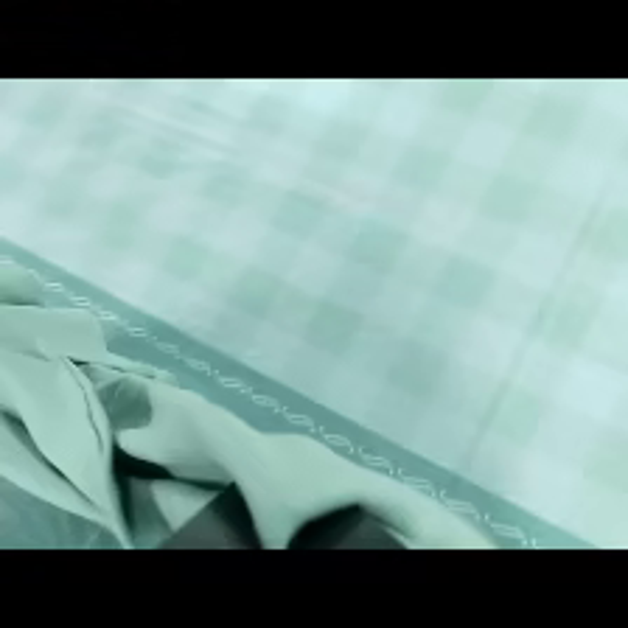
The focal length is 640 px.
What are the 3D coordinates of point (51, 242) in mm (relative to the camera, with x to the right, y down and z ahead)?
(-213, -103, 620)

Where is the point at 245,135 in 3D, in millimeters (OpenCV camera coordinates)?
(-25, -198, 597)

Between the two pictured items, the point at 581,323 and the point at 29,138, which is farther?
the point at 29,138

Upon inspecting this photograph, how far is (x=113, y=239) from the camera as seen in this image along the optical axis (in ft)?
1.973

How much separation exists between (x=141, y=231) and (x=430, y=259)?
0.263 m

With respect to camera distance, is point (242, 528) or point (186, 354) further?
point (186, 354)

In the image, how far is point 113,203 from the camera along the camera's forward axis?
61.2 centimetres

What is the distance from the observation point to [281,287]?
546 mm

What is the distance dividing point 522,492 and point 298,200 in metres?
0.300

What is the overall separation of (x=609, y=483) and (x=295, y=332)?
0.255 meters

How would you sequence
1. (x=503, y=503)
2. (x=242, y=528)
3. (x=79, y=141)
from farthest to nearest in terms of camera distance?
1. (x=79, y=141)
2. (x=503, y=503)
3. (x=242, y=528)

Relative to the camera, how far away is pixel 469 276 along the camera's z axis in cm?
50.8

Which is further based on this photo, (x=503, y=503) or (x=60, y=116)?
(x=60, y=116)

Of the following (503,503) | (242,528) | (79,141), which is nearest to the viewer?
(242,528)

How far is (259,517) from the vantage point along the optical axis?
0.156 meters

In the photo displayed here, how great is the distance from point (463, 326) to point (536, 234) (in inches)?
3.66

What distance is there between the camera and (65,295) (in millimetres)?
609

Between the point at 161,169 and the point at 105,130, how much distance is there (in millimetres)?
87

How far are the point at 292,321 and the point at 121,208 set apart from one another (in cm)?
20.6

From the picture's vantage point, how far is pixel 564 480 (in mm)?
455

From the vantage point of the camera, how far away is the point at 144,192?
0.607m

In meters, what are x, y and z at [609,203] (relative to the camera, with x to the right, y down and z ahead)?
(0.258, -0.112, 0.495)

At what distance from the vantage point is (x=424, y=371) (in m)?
0.501
